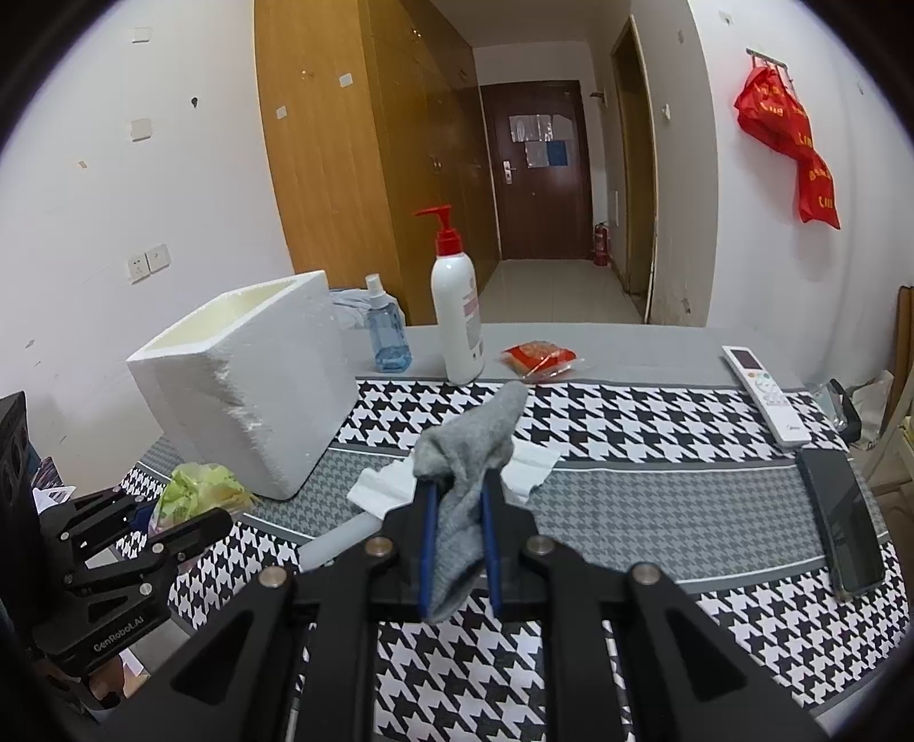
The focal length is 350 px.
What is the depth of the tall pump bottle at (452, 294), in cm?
36.5
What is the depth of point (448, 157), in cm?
184.7
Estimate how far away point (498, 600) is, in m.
0.06
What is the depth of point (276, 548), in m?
0.23
